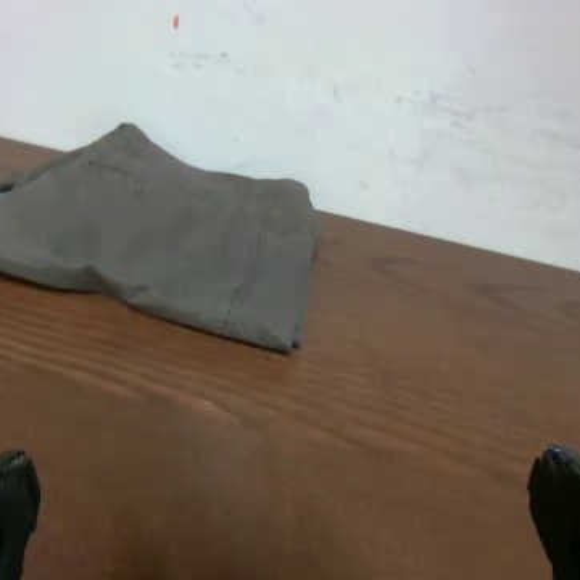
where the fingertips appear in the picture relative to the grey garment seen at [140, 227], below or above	below
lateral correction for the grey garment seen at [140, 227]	left
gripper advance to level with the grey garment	321 mm
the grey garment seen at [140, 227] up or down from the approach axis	down
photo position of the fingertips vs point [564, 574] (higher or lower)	higher
